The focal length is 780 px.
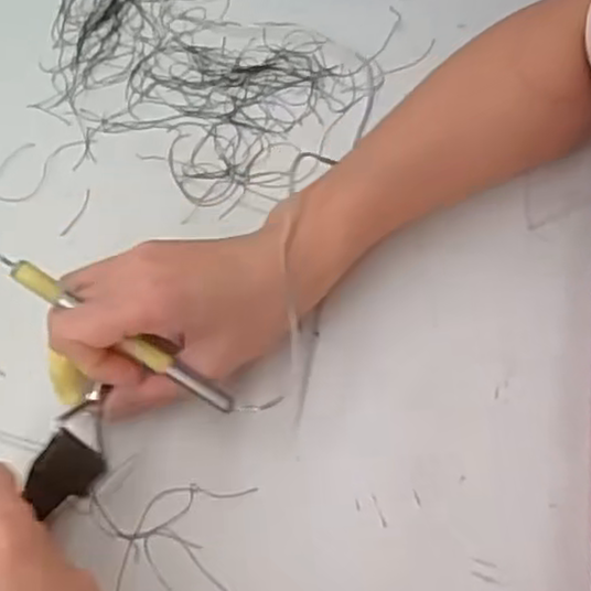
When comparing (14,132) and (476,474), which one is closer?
(476,474)

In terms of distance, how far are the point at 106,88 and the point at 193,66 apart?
0.061m

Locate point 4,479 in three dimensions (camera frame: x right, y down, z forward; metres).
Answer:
(-0.122, 0.076, 0.328)

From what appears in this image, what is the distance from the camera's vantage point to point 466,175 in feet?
1.398

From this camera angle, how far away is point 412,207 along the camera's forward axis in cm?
42.0

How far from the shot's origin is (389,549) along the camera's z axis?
0.383 metres

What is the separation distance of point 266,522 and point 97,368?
10.9 centimetres

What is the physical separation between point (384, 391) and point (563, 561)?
0.347 feet

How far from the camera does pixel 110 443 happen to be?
1.307 ft

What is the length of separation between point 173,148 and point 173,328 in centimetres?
15.8

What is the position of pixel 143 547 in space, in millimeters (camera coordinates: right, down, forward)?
(-73, 118, 383)

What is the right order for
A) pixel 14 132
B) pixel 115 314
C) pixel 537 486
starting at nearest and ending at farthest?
1. pixel 115 314
2. pixel 537 486
3. pixel 14 132

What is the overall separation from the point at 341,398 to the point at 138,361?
10.4 centimetres

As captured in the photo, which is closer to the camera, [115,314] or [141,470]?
[115,314]

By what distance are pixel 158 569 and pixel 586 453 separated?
0.209m

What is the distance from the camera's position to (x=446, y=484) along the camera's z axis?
391mm

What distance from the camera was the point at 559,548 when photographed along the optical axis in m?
0.379

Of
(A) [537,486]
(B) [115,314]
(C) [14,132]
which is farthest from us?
(C) [14,132]

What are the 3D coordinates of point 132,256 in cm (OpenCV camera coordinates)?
(-8.1, -2.0, 38.3)

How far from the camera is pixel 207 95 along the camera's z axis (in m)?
0.499

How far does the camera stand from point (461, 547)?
1.250 feet

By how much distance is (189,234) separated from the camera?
0.458 m
